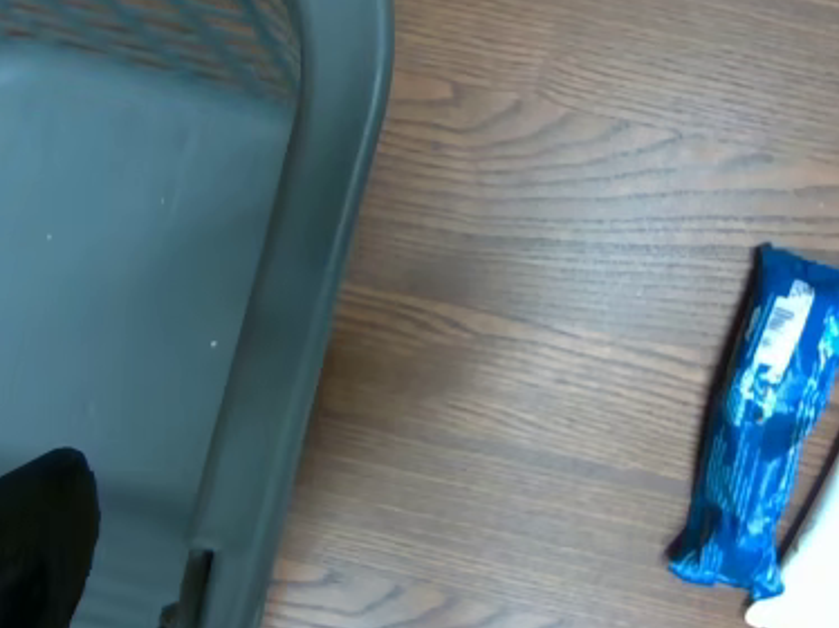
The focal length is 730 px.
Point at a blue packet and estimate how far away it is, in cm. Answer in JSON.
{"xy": [808, 299], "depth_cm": 38.5}
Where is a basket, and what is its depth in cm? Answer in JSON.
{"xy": [70, 12], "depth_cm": 33.0}
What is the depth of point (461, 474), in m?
0.414
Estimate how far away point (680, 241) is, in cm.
41.4
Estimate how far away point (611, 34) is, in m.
0.415
